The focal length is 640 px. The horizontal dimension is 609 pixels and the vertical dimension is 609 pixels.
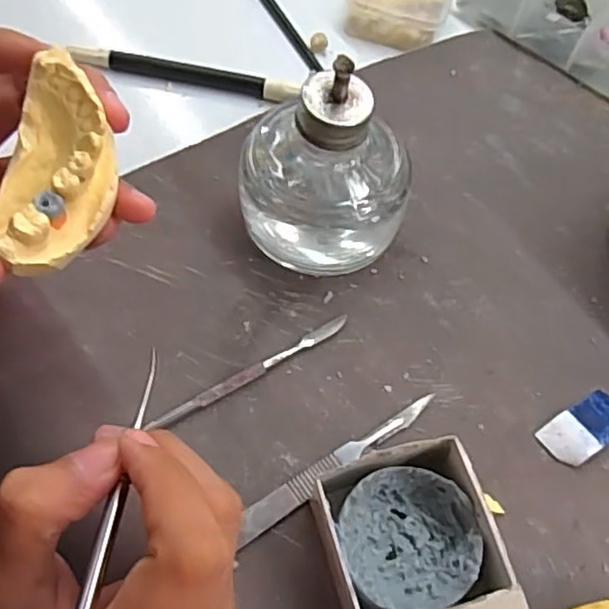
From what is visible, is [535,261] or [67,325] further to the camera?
[535,261]

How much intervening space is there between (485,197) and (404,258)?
5.9 cm

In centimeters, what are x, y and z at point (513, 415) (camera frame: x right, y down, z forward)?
(8.9, 4.9, 26.6)

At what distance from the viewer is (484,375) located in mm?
275

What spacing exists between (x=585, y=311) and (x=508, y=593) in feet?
0.479

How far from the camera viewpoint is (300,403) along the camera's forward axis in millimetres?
266

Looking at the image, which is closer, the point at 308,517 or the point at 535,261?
the point at 308,517

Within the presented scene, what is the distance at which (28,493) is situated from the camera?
15.5 cm

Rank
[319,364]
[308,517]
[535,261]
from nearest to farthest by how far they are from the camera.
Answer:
1. [308,517]
2. [319,364]
3. [535,261]

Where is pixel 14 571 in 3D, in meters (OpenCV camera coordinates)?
(-0.076, 0.070, 0.161)

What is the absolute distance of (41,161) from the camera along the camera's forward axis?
202 mm

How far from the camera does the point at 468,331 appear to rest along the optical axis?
0.286m

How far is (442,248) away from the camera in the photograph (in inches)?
12.14

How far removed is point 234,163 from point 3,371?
0.475ft

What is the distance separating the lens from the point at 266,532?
0.776ft

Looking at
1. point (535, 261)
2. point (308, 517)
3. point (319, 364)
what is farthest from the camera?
point (535, 261)

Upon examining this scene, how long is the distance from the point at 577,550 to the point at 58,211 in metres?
0.222

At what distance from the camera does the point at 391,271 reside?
29.9 cm

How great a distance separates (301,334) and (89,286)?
0.319 ft

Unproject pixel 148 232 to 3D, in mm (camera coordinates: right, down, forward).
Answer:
(-73, -31, 303)

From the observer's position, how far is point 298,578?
0.756 ft

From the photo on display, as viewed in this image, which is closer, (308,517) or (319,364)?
(308,517)

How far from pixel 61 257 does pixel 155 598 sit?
0.352 ft
